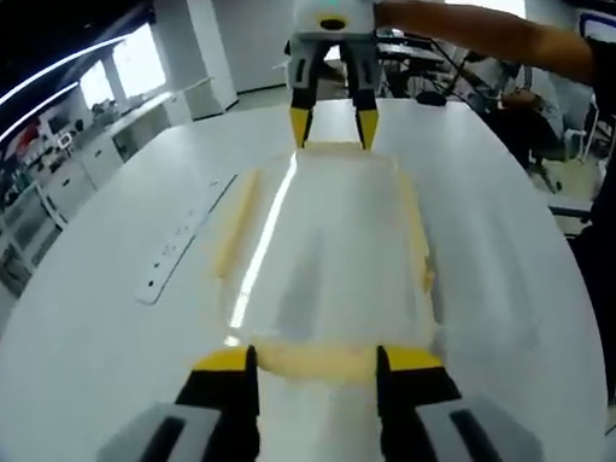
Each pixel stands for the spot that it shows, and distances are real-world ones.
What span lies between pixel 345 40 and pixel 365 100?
0.240 ft

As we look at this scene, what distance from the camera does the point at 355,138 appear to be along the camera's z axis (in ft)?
1.612

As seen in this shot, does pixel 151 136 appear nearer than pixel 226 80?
Yes

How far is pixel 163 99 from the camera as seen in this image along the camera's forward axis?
8.072ft

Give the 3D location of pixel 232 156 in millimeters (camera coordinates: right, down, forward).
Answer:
(-170, -167, 536)

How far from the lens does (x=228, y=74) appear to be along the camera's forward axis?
384.1 cm

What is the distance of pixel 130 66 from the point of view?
3583mm

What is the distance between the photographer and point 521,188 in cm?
30.6

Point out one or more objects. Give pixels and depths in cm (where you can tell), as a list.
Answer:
- table (101, 339)
- white power strip (180, 243): 35.3 cm

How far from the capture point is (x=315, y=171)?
25.1 cm

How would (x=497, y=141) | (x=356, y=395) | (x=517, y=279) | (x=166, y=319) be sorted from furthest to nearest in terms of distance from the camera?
(x=497, y=141) → (x=166, y=319) → (x=517, y=279) → (x=356, y=395)

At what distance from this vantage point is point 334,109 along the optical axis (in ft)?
2.135

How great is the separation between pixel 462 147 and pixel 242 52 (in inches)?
194.72

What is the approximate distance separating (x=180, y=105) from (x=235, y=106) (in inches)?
60.86

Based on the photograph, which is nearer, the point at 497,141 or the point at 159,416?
the point at 159,416

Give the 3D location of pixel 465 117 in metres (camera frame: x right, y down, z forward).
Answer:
(0.412, -0.296, 0.524)

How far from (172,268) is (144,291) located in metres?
0.056

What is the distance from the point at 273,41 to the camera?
144.91 inches
